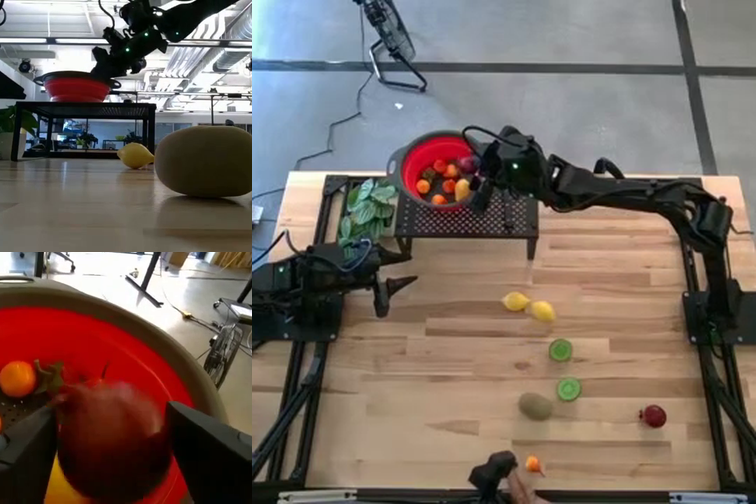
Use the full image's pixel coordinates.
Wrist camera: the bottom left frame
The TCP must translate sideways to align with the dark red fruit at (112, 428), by 0.4 cm to the left.
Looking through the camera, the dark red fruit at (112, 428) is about 8.8 cm away.
